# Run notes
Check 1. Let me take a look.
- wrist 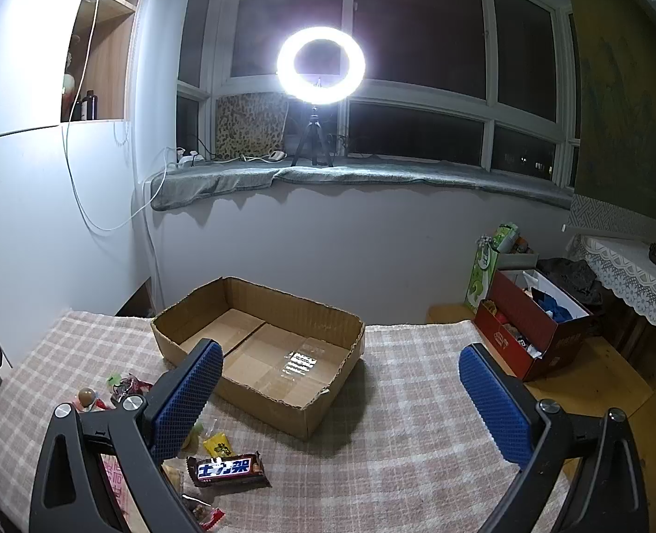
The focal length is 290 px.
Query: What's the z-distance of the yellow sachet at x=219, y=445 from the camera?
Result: About 244 mm.
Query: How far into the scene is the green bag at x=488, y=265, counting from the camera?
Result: About 820 mm.
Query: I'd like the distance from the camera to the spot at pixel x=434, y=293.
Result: About 942 mm.
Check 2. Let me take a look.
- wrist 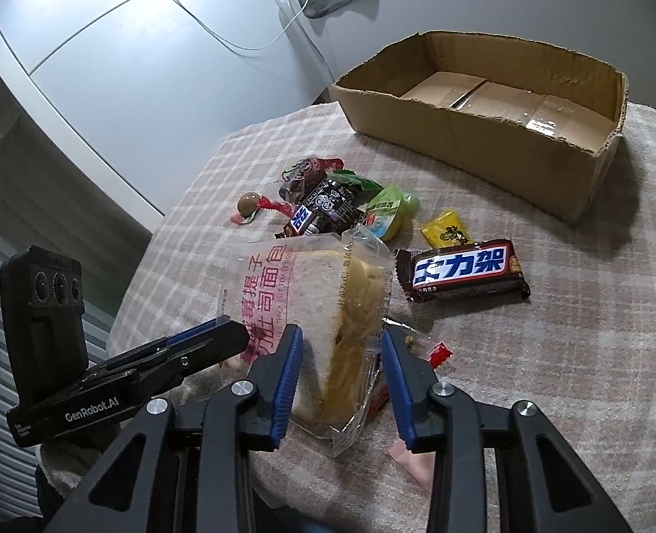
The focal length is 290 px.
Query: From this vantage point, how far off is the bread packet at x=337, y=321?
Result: About 113 mm.
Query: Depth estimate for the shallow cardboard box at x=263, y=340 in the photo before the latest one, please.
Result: About 415 mm.
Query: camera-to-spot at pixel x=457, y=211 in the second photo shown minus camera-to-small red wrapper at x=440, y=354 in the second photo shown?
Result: About 54 mm.
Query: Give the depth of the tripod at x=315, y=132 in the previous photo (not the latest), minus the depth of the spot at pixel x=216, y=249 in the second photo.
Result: 533 mm.
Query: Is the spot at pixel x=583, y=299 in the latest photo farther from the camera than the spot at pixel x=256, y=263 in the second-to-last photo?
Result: No.
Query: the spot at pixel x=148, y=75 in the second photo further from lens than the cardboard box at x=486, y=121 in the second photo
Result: Yes.
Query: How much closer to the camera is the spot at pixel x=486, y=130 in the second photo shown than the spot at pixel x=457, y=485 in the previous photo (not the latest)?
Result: 58 mm.
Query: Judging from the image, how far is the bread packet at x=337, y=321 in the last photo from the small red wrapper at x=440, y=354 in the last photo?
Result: About 62 mm.
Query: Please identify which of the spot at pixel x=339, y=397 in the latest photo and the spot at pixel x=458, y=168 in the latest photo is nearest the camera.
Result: The spot at pixel x=339, y=397 in the latest photo.
